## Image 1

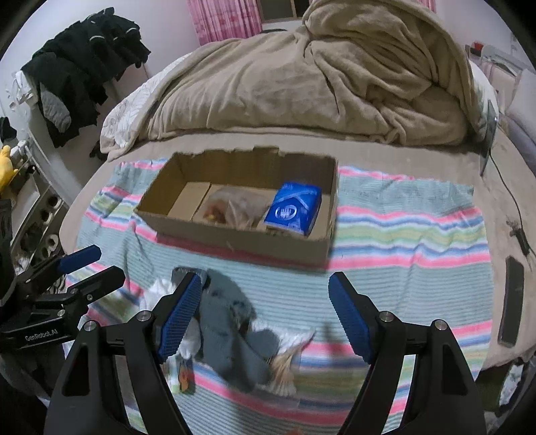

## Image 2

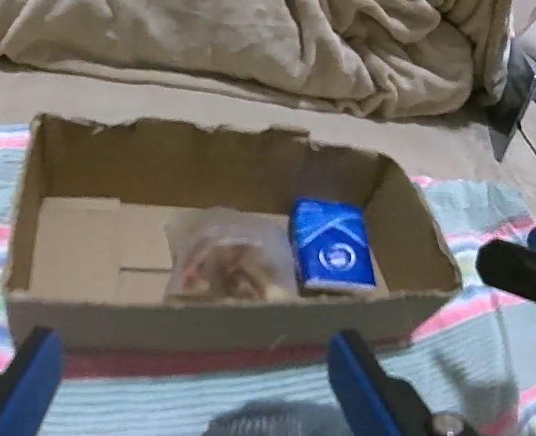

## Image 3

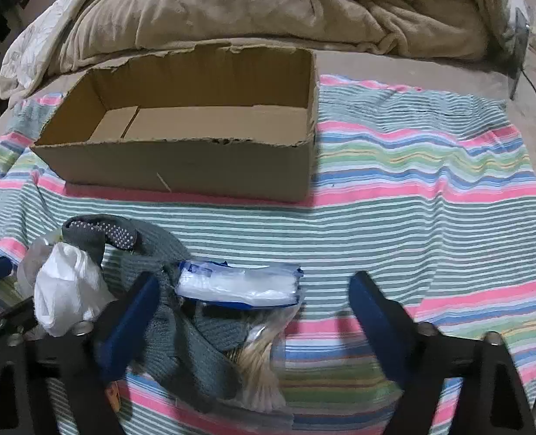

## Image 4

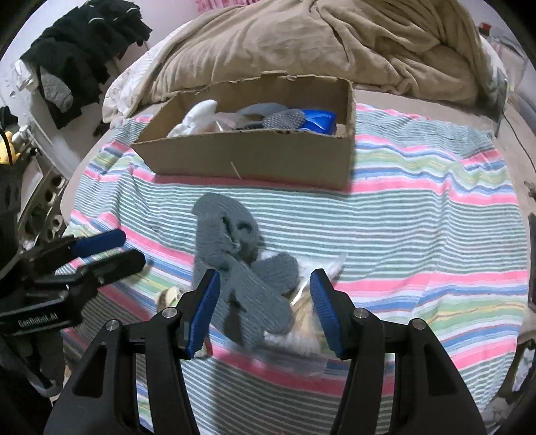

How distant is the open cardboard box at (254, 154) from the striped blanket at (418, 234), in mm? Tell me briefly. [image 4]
Close to 159 mm.
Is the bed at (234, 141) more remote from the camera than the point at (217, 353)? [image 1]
yes
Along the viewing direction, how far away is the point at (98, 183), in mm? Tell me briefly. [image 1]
It's roughly 517 mm from the lens.
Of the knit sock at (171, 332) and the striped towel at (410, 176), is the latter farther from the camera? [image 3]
yes
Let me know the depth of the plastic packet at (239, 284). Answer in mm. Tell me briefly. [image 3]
Looks like 108 mm.
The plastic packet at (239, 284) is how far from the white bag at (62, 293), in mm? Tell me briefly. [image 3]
I'd say 83 mm.
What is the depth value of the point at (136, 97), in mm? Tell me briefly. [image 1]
It's roughly 570 mm from the lens.
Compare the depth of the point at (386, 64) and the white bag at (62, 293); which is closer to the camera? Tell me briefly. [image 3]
The white bag at (62, 293) is closer.
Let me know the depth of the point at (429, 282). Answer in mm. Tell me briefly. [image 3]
It's roughly 153 mm from the lens.
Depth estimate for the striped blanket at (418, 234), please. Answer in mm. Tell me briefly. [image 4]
It's 138 mm away.
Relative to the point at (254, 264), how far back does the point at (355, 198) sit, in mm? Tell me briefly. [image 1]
About 37 mm.
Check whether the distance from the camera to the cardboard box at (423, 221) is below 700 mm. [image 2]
yes
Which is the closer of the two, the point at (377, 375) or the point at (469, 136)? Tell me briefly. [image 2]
Pretty sure it's the point at (377, 375).
